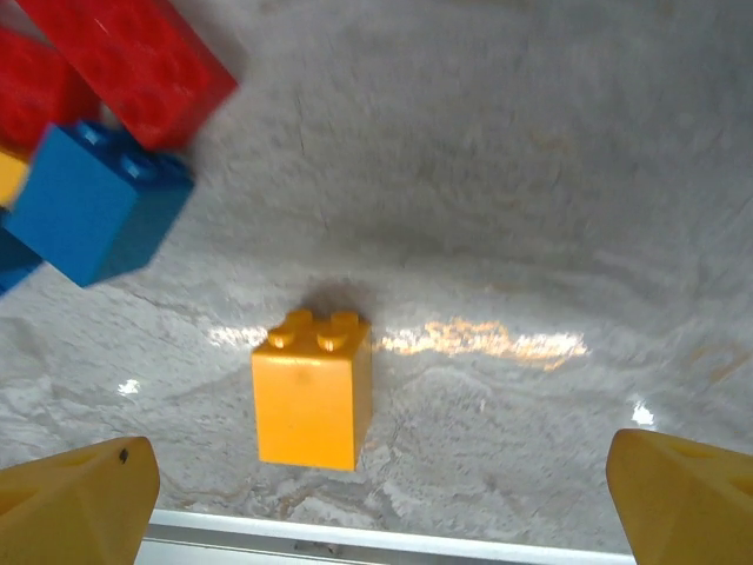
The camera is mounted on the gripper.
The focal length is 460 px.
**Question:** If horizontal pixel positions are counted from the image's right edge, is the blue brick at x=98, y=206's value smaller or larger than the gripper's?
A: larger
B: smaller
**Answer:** A

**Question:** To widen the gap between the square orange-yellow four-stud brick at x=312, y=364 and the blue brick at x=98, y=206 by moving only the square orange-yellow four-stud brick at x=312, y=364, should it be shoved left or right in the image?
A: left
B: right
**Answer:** B

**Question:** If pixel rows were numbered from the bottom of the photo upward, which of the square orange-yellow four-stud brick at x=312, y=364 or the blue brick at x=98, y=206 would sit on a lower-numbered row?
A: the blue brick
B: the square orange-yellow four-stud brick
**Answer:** B

